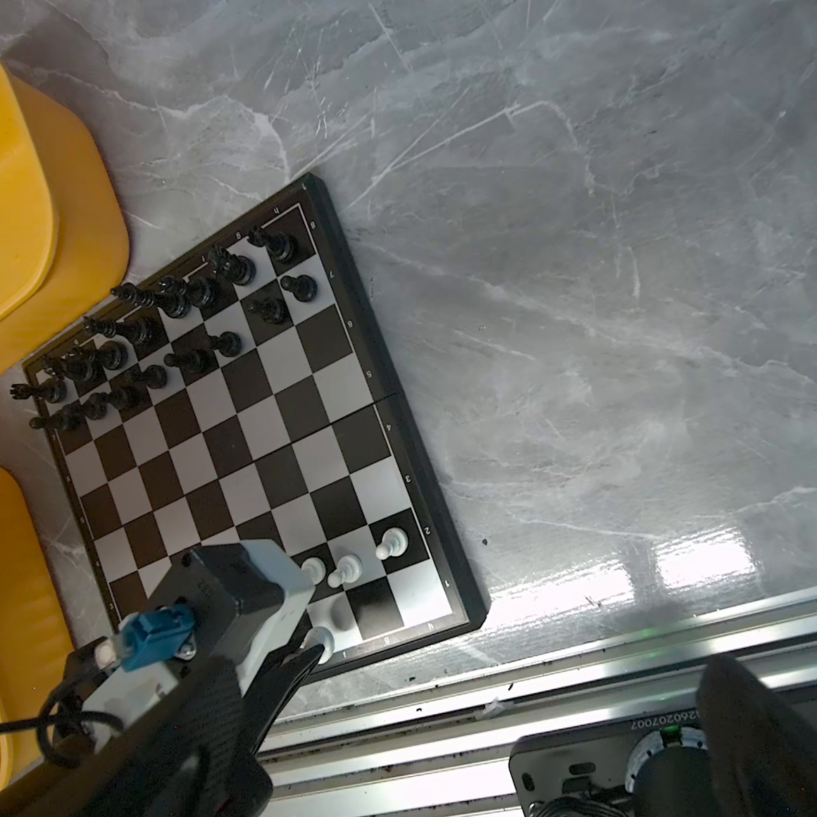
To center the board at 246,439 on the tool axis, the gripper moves 146 millimetres left and 73 millimetres down.
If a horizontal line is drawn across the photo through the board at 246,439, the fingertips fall below it.
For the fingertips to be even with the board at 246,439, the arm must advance 217 millimetres.
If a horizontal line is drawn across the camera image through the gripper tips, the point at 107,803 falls below it.
